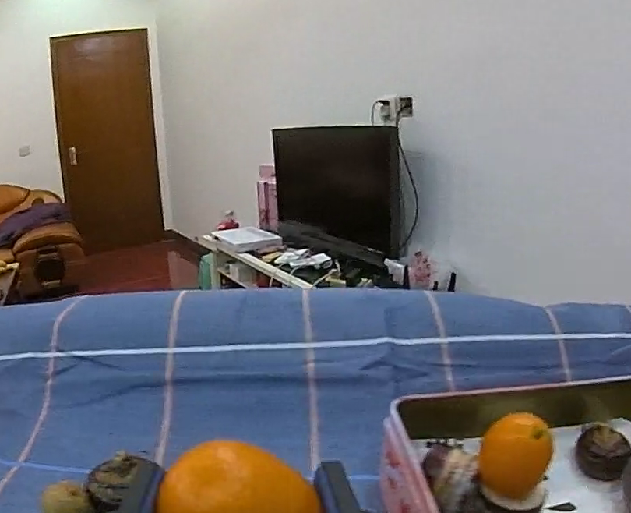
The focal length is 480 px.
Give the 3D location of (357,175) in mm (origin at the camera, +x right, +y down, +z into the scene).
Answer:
(152, -290, 1693)

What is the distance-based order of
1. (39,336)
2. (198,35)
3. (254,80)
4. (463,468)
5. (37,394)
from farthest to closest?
(198,35)
(254,80)
(39,336)
(37,394)
(463,468)

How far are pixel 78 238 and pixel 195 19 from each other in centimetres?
182.1

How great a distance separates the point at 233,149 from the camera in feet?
9.643

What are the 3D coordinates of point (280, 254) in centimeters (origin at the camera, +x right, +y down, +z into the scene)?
(-14.2, -0.8, 196.9)

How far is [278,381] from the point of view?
28.7 centimetres

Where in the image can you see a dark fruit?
(117, 482)

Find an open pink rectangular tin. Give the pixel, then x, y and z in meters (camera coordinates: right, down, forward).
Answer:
(417, 477), at (0.044, 0.087, 0.177)

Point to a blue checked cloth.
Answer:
[237,368]

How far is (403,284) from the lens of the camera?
1.461m

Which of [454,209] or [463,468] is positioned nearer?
[463,468]

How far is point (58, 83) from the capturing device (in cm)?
357.2

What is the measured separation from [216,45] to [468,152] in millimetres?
2131

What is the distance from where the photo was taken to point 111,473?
0.673 ft

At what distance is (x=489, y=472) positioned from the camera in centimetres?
17.7

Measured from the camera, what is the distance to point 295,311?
0.320 meters

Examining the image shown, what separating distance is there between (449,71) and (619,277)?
809mm

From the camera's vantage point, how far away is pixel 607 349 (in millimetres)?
300

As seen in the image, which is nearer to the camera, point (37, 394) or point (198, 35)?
point (37, 394)

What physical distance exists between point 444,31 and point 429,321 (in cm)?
140.7

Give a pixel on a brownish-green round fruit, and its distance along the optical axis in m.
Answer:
[65,505], 0.181 m
